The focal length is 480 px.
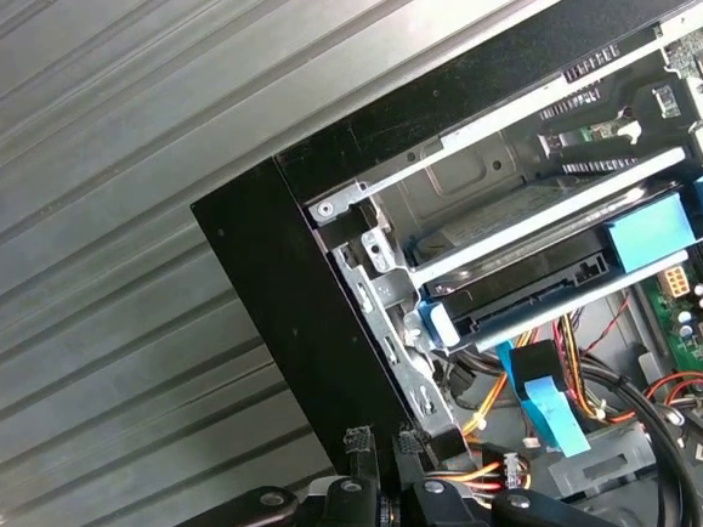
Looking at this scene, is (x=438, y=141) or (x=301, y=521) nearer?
(x=301, y=521)

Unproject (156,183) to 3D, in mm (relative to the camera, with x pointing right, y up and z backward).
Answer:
(-144, 59, -352)

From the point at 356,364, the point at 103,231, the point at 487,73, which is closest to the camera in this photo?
the point at 487,73

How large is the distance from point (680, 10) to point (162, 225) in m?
0.324

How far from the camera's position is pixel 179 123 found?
1.124ft

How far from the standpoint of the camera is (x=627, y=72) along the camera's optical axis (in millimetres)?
192

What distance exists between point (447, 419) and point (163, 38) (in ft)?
1.024

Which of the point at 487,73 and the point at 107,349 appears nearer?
the point at 487,73

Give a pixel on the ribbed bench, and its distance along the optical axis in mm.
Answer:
(103,153), 350 mm

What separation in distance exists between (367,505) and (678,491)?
23.7cm

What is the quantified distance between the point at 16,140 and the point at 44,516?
1.044ft

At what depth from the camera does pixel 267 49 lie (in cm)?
32.9

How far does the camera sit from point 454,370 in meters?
0.290

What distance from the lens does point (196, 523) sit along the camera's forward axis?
93mm

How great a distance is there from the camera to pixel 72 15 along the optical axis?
1.095 ft

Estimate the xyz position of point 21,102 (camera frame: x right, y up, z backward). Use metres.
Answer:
(-0.243, 0.118, -0.348)

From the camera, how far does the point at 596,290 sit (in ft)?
0.627

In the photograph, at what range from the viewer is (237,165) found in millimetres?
345
